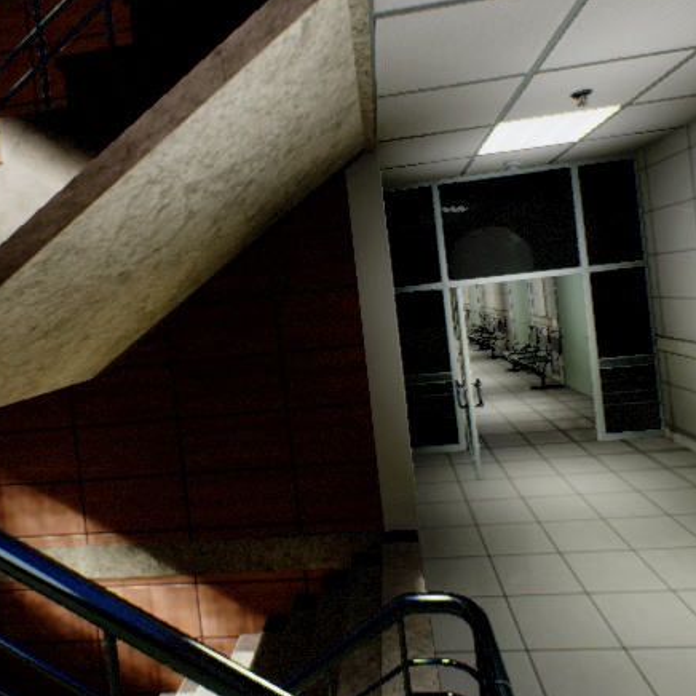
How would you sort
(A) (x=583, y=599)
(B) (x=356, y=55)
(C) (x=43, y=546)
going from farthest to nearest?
(C) (x=43, y=546)
(A) (x=583, y=599)
(B) (x=356, y=55)

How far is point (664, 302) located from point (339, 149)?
4.32m

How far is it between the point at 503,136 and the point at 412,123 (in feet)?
3.73

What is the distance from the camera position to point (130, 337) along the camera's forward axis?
13.4 ft

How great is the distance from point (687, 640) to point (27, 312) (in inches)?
150

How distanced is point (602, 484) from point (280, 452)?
10.0 ft

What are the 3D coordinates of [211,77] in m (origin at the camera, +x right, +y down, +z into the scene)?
(-0.49, -0.98, 1.73)

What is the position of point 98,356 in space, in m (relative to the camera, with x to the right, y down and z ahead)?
(-1.97, 0.06, 3.91)

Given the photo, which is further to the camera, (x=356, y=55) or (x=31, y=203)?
(x=356, y=55)

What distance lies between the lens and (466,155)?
505 cm

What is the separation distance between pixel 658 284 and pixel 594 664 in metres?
4.43

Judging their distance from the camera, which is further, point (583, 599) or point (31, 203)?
point (583, 599)

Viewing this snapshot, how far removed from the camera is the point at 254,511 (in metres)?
4.64

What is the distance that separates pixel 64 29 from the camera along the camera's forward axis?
4.24 m

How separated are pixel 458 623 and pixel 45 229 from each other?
3.12 metres

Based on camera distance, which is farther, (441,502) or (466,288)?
(466,288)

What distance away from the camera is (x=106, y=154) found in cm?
169

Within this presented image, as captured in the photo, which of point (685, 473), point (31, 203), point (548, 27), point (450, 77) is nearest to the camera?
point (31, 203)

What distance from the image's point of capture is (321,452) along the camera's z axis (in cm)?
454

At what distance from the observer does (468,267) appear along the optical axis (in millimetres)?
6208

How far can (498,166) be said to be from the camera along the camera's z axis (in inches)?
227

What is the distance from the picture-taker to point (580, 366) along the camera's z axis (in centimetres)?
862

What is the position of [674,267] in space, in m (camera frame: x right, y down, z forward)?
(3.42, -0.88, 5.56)
